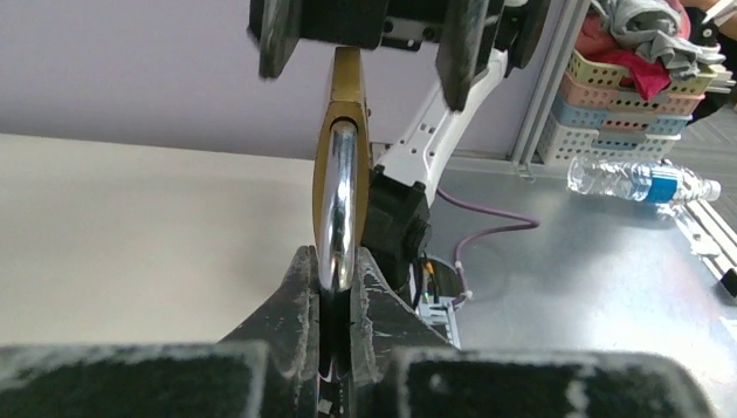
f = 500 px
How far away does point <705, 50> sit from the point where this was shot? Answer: Approx. 77.3 cm.
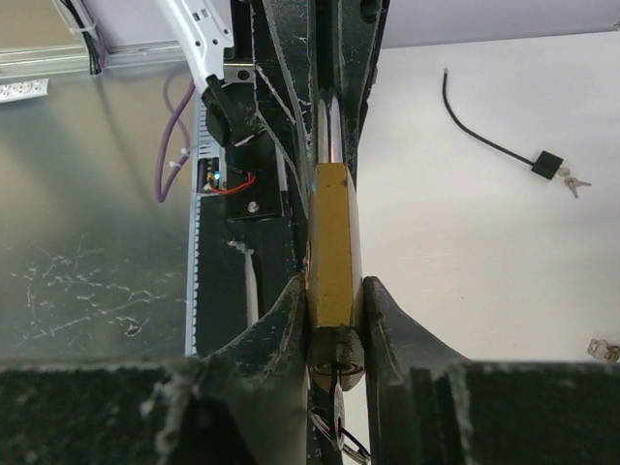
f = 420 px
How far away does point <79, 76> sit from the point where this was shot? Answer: Approx. 72.4 cm.
